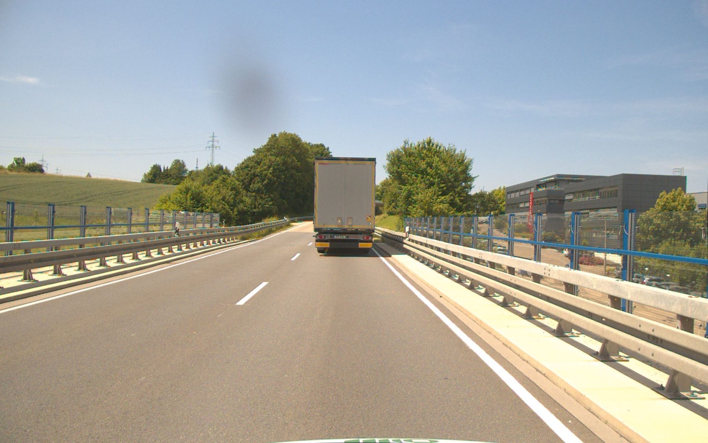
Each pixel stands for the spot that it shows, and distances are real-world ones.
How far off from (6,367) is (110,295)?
573 centimetres

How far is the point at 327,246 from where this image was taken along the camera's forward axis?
24327 mm

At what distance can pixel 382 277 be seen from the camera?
16.2m

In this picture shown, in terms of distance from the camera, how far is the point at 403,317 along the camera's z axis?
938 centimetres

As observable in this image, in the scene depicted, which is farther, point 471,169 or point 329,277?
point 471,169

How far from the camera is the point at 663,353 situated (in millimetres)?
4889

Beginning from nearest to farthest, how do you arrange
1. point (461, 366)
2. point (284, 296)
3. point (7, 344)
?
point (461, 366) < point (7, 344) < point (284, 296)

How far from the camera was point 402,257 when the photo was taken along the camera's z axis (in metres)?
22.9

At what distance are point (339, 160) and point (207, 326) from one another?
644 inches

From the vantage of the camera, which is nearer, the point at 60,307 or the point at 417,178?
the point at 60,307

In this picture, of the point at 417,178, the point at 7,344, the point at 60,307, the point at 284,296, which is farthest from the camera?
the point at 417,178

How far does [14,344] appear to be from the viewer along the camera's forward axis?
23.3 feet

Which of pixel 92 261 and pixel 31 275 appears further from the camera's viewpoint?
pixel 92 261

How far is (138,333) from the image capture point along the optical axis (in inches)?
308

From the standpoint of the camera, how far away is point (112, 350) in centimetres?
675

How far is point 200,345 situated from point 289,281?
294 inches

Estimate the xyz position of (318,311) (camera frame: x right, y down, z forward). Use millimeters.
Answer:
(-682, 1474, 9823)

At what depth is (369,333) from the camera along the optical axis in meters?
7.99

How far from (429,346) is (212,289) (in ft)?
23.0

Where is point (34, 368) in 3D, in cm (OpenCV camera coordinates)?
(-328, 144, 600)

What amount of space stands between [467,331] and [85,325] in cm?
534

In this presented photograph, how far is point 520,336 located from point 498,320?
122cm

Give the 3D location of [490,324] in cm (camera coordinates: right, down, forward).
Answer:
(186, 145, 850)
